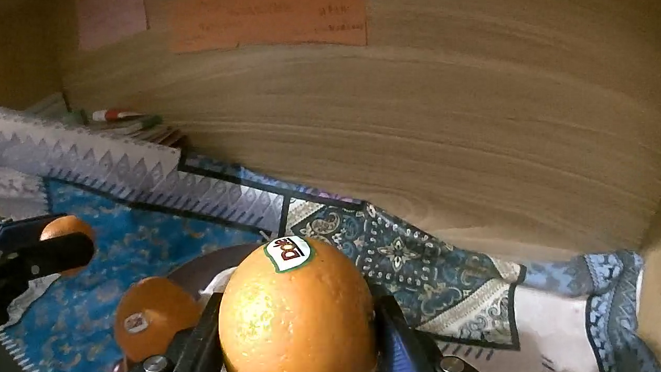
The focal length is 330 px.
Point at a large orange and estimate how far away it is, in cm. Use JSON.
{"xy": [297, 333], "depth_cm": 8.3}
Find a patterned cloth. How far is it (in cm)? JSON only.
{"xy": [157, 208], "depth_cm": 30.0}
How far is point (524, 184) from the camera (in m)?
0.230
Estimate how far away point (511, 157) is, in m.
0.224
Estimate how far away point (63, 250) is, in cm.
13.2
